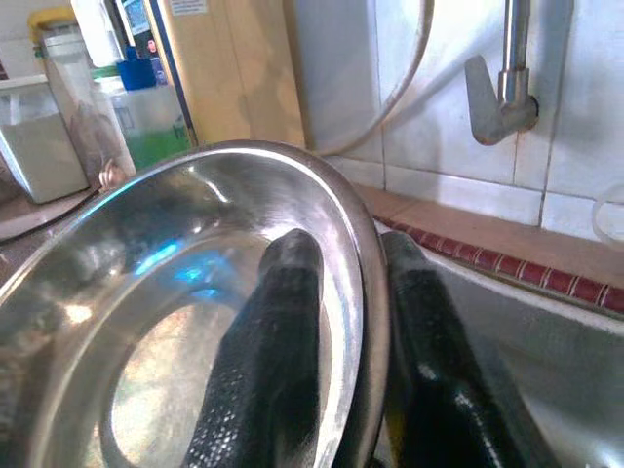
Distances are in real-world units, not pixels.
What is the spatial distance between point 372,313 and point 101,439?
0.12 metres

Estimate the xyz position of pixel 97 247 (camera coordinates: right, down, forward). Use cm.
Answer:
(-9.1, 0.8, 16.8)

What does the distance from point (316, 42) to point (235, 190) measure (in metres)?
0.41

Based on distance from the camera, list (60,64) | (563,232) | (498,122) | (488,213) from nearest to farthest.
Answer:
(498,122) → (563,232) → (488,213) → (60,64)

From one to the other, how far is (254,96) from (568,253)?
367 mm

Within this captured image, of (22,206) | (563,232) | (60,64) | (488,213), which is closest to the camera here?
(563,232)

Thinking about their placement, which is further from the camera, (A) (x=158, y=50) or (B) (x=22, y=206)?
(B) (x=22, y=206)

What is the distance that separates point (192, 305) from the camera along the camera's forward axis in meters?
0.16

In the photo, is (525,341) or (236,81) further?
(236,81)

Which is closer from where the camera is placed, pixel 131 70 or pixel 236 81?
pixel 131 70

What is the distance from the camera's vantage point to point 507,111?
0.999 feet

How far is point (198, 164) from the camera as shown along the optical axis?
0.15 meters

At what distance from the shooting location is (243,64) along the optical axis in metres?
0.45

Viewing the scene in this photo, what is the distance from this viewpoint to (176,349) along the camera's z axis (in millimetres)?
153

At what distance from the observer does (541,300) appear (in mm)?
300

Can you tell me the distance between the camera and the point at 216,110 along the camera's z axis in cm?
44.5

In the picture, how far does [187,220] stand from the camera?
6.64 inches

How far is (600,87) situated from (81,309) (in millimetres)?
373

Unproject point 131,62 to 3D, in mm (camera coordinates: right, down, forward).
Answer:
(-165, -153, 364)

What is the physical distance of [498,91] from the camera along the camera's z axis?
12.31 inches

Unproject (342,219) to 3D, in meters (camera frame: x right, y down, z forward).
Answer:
(0.008, -0.002, 0.102)

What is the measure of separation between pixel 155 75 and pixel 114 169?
373mm

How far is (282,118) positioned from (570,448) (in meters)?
0.45
